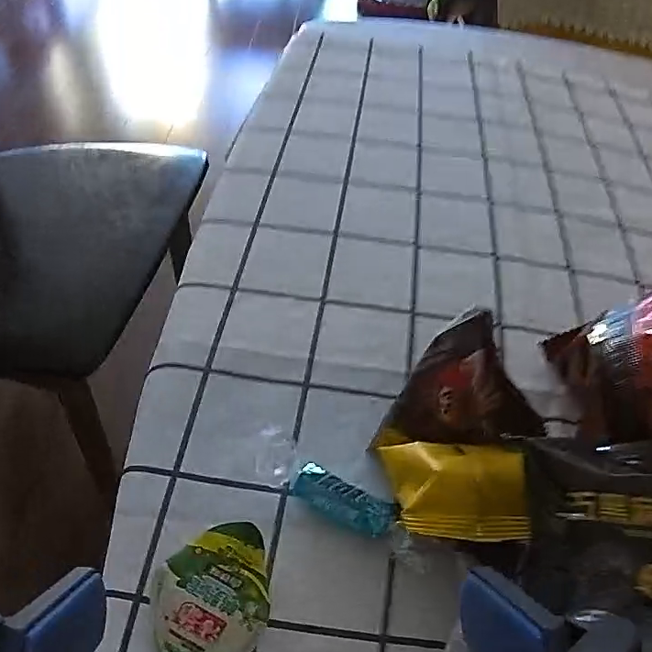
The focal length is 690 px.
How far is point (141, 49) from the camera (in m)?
2.25
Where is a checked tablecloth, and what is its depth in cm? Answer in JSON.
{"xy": [475, 190], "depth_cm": 33.2}
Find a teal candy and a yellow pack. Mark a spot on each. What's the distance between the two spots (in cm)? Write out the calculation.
Teal candy: pixel (342, 499), depth ≈ 21.0 cm
Yellow pack: pixel (461, 492), depth ≈ 19.0 cm
Difference in the image plane ≈ 3.3 cm
Depth difference = 21.0 − 19.0 = 2.0 cm
Straight-line distance = √(difference in the image plane² + depth difference²) = √(3.3² + 2.0²) = 3.9 cm
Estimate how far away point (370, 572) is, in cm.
20.6
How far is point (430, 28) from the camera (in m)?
0.48
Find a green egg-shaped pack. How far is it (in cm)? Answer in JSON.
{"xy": [211, 600], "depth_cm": 18.0}
